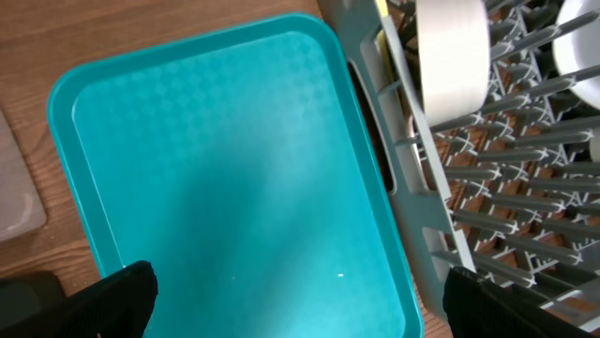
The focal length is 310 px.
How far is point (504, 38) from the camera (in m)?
0.353
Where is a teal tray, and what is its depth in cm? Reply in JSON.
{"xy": [207, 125], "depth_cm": 32.3}
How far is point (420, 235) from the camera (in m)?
0.308
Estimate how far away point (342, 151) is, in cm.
34.3
